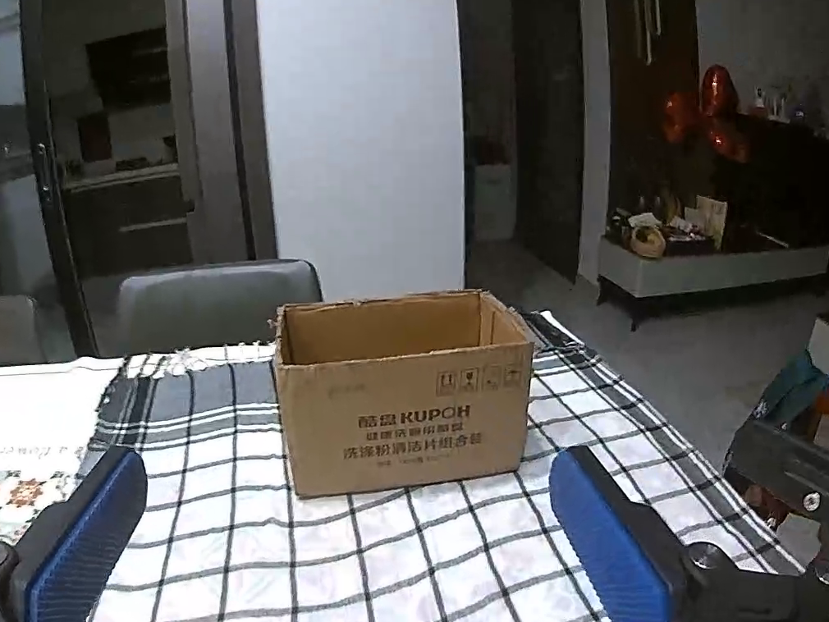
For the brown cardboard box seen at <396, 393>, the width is 227 mm.
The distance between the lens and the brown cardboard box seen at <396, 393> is 434 mm.
